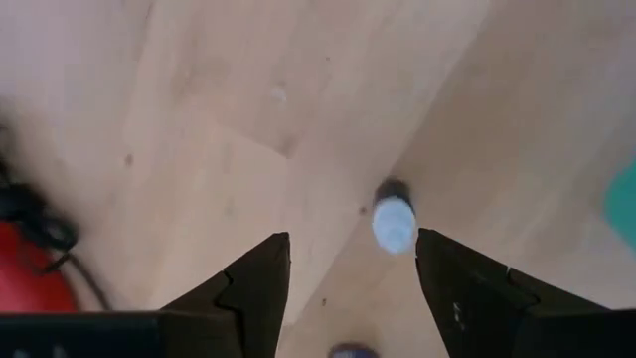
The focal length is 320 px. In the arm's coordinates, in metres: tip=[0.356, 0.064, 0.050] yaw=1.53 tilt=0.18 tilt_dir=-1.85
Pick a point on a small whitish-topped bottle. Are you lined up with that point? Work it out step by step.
Small whitish-topped bottle: at (394, 221)
Spot straight below the gripper: (361, 181)
Error right in the picture ≈ 0.016 m
Error up in the picture ≈ -0.007 m
Picture right, in the arm's axes = (cos(yaw), sin(yaw)) = (cos(1.53), sin(1.53)) = (0.041, 0.999)
Picture up, in the arm's axes = (-sin(yaw), cos(yaw)) = (-0.999, 0.041)
Move = error right × picture right + error up × picture up = 0.016 × (0.041, 0.999) + (-0.007) × (-0.999, 0.041) = (0.008, 0.016) m
New position = tip + move = (0.356, 0.064) + (0.008, 0.016) = (0.364, 0.080) m
Length of the move = √(0.008² + 0.016²) = 0.018 m
Lined up (within 0.02 m)? 0.018 < 0.02, so yes
